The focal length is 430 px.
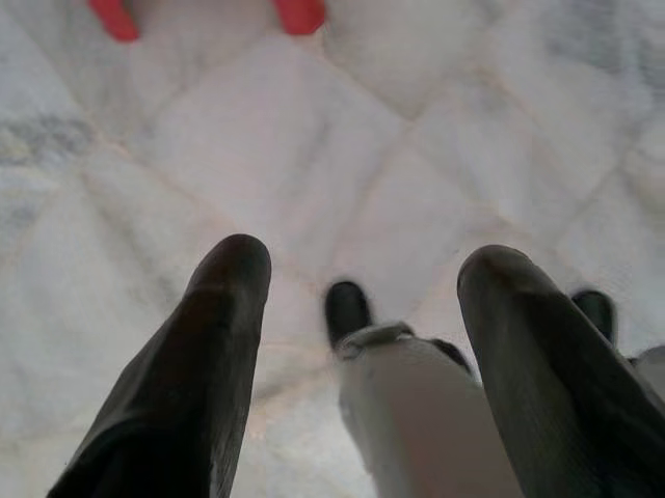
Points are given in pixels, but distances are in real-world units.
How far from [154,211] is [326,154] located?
278 millimetres

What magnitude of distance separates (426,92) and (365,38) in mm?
124

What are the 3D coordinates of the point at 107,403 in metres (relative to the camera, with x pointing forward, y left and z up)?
(0.061, 0.034, -0.023)

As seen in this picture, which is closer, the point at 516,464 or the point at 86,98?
the point at 516,464

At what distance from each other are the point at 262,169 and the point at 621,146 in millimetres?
543

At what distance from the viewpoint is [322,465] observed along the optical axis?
24.90 inches

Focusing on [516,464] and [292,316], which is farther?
[292,316]

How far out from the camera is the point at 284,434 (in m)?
0.634

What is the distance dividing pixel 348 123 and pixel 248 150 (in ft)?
0.513

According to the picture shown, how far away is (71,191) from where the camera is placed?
64.5 centimetres

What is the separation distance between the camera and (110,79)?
2.104 ft

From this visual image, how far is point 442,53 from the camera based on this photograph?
0.629 m

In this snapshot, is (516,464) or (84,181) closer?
(516,464)

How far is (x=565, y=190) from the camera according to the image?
0.625 meters

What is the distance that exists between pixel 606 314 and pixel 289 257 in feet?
1.574

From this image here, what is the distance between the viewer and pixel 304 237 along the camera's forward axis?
633mm

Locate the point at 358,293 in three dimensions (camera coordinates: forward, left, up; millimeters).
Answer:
(625, -34, -69)

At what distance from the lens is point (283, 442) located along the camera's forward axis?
0.634 m

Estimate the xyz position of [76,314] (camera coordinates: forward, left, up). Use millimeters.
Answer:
(645, 404, -106)

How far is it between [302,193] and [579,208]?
41.7 centimetres

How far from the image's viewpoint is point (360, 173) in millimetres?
630
